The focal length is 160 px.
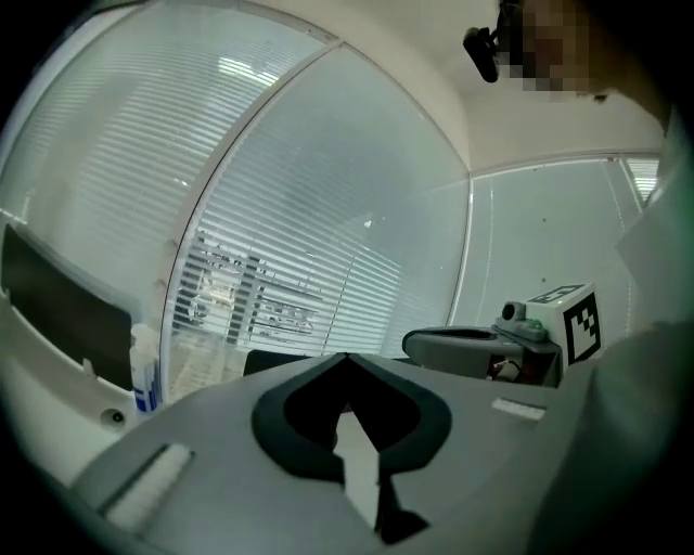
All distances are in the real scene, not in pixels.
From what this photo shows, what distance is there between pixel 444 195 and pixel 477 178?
1.851ft

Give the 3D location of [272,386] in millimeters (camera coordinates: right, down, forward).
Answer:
(-32, 47, 58)

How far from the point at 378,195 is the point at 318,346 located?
542 millimetres

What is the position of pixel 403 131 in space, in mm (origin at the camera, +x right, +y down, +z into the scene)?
(258, -654, 579)

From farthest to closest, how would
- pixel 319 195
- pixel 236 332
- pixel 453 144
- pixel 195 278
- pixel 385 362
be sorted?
pixel 453 144
pixel 319 195
pixel 236 332
pixel 195 278
pixel 385 362

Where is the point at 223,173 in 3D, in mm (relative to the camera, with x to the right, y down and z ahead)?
(-295, -243, 300)

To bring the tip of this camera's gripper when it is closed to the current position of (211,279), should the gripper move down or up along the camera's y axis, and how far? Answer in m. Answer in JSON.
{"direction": "up", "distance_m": 0.044}

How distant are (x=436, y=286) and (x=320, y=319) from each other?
0.627m

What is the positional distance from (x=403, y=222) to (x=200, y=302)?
0.703 metres

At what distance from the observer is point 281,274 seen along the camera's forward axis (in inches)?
15.99

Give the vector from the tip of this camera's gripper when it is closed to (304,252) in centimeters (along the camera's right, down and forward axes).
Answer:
(-12.4, -11.6, 32.0)

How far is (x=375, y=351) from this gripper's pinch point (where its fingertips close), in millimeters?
558

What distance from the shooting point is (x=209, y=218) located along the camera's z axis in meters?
0.301

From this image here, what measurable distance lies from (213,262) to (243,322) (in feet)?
0.535

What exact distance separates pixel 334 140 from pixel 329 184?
0.163m

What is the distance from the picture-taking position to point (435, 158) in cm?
71.1

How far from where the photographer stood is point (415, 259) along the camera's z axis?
670 mm

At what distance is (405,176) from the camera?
0.598 meters

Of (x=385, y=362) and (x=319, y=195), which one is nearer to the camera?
(x=385, y=362)

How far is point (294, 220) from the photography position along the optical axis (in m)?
0.408

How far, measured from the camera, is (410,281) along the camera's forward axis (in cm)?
66.4

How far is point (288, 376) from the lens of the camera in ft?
0.227

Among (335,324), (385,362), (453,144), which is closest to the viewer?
(385,362)

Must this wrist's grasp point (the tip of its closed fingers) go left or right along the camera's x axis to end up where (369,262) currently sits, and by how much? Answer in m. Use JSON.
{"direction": "right", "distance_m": 0.066}

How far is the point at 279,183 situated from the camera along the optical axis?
0.374 m

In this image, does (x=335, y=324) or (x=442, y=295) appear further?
(x=442, y=295)

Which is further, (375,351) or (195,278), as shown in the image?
(375,351)
